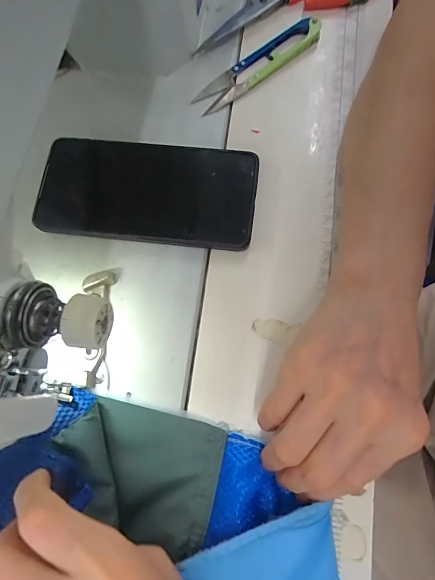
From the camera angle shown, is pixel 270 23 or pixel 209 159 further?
pixel 270 23

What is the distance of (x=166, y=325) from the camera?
0.259 metres

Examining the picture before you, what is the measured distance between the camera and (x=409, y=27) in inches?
9.55

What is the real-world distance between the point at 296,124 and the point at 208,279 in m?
0.141

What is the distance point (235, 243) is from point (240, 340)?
0.069 m

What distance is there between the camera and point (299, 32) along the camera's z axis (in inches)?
12.00

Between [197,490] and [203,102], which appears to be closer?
[197,490]

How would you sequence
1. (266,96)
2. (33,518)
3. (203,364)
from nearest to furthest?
(33,518) → (203,364) → (266,96)

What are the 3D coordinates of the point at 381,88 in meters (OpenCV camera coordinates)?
(0.111, -0.136, 0.247)

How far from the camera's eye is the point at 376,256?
8.24 inches

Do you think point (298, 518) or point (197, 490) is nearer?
point (298, 518)

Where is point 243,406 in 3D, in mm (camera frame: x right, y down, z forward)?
(17, 77, 242)

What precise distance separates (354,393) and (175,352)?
126 millimetres

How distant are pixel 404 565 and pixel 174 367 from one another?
338mm

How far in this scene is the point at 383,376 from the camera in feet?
0.576

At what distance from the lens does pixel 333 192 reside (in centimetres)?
27.2

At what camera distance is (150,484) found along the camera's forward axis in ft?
0.745

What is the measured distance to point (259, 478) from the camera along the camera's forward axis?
225mm

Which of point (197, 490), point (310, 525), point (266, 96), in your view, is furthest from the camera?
point (266, 96)

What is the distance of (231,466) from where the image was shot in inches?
8.94

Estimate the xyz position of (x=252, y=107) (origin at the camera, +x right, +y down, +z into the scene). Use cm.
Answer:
(2.8, -14.3, 28.7)

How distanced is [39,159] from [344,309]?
0.832 feet
